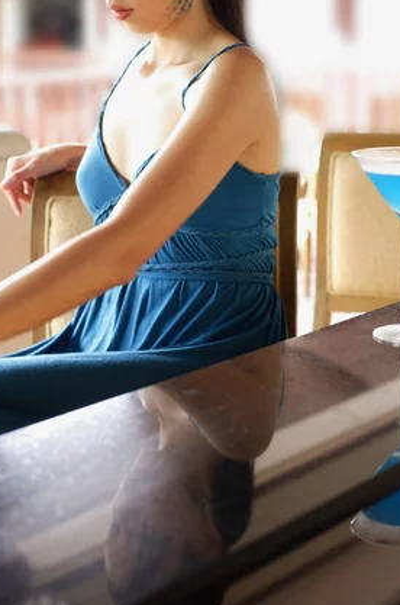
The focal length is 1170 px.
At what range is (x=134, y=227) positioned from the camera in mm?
1230

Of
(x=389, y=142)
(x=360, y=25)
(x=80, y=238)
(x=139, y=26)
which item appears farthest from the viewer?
(x=360, y=25)

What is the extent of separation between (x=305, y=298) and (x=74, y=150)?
97.2 inches

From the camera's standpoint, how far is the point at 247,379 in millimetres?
1007

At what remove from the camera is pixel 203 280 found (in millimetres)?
1545

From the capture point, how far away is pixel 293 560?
2.41ft

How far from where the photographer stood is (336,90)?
8223mm

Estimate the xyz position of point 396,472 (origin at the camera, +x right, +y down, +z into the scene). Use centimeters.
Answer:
(13, 11, 80)

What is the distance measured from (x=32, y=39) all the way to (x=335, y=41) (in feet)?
14.0

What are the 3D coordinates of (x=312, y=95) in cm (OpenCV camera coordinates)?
(79, -146, 820)

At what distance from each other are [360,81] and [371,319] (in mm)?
7195

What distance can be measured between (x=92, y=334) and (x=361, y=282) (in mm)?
652

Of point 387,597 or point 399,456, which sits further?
point 399,456

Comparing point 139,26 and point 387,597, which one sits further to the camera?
point 139,26

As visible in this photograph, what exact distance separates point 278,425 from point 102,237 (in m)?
0.40

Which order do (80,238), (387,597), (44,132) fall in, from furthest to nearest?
(44,132), (80,238), (387,597)

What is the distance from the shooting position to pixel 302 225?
3.70m

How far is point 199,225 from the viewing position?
1.53m

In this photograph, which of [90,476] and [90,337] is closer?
[90,476]

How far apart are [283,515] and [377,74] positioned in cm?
770

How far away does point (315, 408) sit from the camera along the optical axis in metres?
0.93

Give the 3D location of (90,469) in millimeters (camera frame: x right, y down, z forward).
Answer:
(-72, 110, 782)

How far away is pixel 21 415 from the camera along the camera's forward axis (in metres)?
1.28
